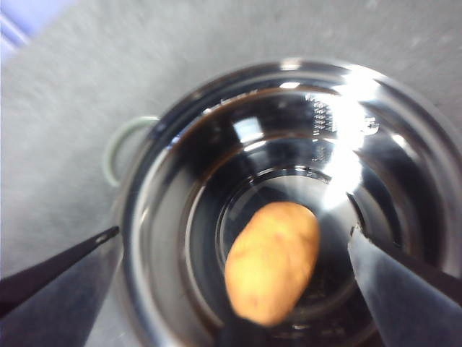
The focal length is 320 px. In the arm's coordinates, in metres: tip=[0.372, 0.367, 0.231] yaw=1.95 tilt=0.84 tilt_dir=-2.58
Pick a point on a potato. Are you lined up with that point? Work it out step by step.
Potato: at (273, 261)
Spot straight below the gripper: (263, 272)
Error right in the picture: about 0.007 m
Error up in the picture: about 0.007 m
Picture right, in the arm's axes = (cos(yaw), sin(yaw)) = (cos(1.95), sin(1.95)) = (-0.370, 0.929)
Picture up, in the arm's axes = (-sin(yaw), cos(yaw)) = (-0.929, -0.370)
Move = error right * picture right + error up * picture up = 0.007 * (-0.370, 0.929) + 0.007 * (-0.929, -0.370) = (-0.009, 0.004) m
New position = tip + move = (0.372, 0.367) + (-0.009, 0.004) = (0.363, 0.371) m
Length of the move = sqrt((-0.009)^2 + 0.004^2) = 0.010 m
Lined up (within 0.02 m)? 0.010 < 0.02, so yes
